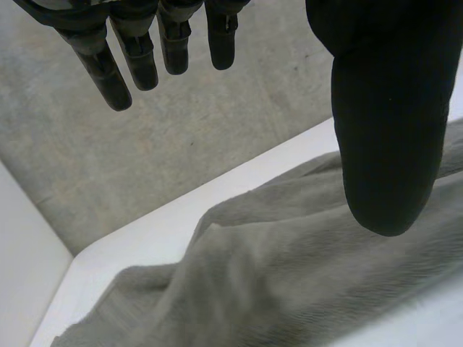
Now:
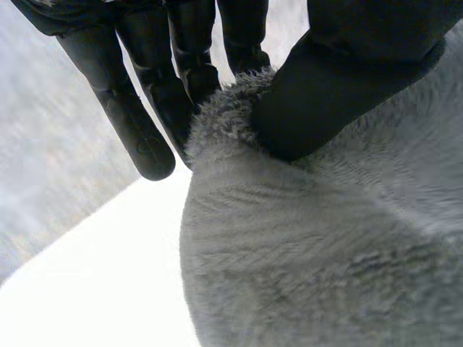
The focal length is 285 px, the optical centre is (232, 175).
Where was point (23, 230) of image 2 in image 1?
[101, 198]
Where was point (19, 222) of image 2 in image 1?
[99, 191]
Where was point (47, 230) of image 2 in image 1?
[120, 203]
